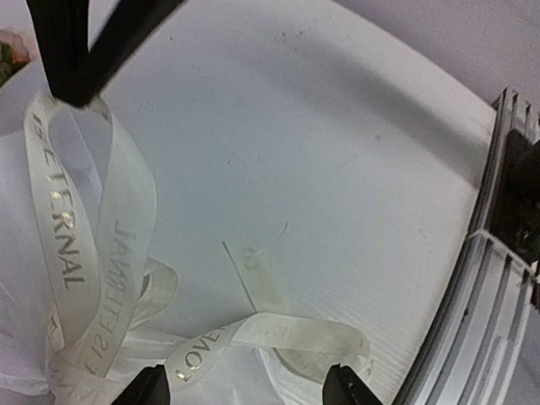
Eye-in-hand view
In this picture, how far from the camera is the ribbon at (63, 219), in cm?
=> approx. 12.3 centimeters
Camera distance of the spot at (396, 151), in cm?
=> approx. 35.0 centimeters
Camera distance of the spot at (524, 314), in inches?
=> approx. 10.7 inches
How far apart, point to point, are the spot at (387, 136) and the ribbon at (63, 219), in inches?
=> approx. 12.7 inches
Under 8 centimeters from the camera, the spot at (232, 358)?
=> no
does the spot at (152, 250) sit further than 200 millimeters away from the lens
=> yes
